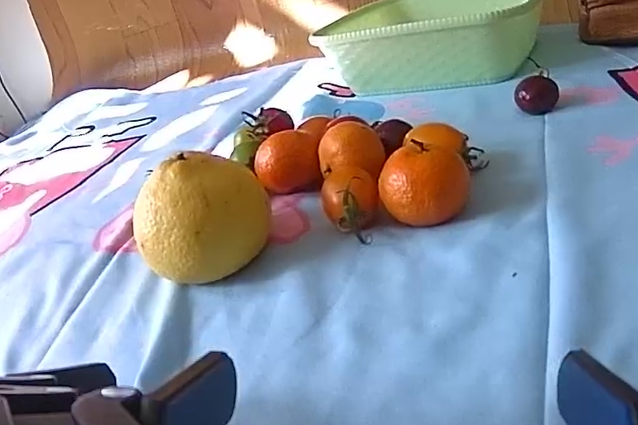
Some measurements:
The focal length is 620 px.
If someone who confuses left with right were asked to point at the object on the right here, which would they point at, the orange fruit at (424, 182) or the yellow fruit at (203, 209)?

the yellow fruit

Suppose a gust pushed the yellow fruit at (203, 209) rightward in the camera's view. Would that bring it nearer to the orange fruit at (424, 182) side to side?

yes

